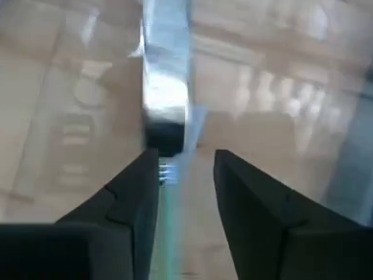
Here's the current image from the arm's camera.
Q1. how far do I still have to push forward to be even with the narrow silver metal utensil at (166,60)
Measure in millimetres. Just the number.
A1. 16

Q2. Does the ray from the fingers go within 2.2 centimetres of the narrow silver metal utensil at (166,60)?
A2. no

